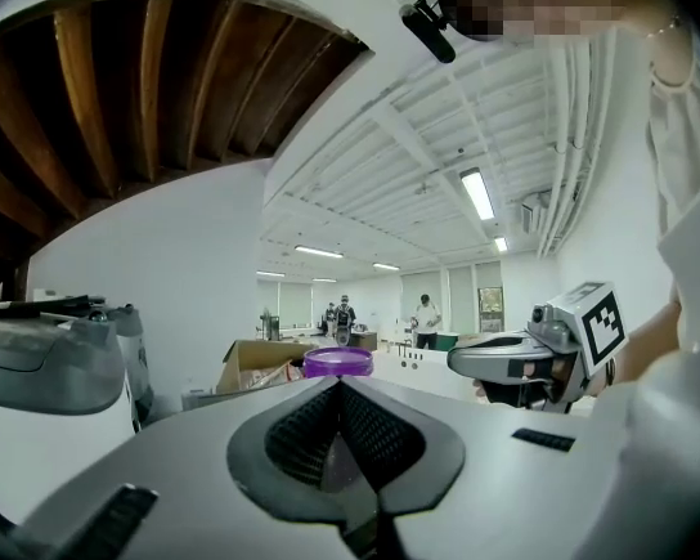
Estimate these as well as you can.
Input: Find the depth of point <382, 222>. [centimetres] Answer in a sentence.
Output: Point <382, 222> has a depth from the camera of 335.1 centimetres.
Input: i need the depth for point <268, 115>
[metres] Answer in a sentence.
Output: In camera coordinates, point <268, 115> has a depth of 1.001 metres.
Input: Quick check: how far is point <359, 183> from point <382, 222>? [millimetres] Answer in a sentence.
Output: distance from point <359, 183> to point <382, 222> is roughly 1208 millimetres
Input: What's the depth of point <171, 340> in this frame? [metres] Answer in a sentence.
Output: Point <171, 340> sits 0.972 metres from the camera.
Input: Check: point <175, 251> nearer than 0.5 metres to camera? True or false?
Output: false
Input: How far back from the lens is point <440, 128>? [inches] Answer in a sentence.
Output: Point <440, 128> lies at roughly 54.0 inches from the camera.
